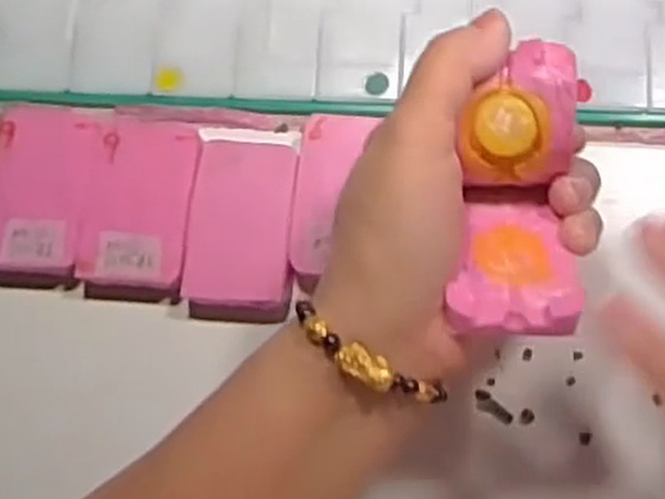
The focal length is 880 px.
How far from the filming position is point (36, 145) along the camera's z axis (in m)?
0.409

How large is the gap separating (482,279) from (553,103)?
0.063 m

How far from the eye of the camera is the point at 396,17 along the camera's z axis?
0.408 meters

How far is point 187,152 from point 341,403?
159mm

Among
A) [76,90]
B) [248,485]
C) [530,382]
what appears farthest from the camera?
[76,90]

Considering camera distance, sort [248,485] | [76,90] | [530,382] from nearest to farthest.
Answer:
[248,485] → [530,382] → [76,90]

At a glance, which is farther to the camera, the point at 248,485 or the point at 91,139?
the point at 91,139

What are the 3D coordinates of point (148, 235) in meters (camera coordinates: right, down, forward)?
(-0.077, -0.006, 0.393)

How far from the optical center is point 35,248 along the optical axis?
39.9 centimetres

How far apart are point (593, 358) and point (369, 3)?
0.192 meters

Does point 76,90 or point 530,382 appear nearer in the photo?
point 530,382

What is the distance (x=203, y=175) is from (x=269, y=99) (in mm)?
48

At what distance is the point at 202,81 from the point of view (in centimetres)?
41.4

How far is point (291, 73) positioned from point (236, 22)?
0.120 ft

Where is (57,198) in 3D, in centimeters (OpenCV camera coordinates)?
(-11.8, -2.3, 40.3)

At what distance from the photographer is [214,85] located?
0.413 m

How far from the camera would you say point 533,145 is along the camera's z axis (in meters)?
0.289

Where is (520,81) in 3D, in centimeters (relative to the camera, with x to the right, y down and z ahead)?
(6.2, -5.6, 28.5)

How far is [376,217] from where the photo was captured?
0.905 ft

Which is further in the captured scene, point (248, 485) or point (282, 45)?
point (282, 45)

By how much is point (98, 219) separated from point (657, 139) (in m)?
0.251

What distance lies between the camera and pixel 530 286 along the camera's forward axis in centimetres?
28.7

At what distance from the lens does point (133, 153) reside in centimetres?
40.2
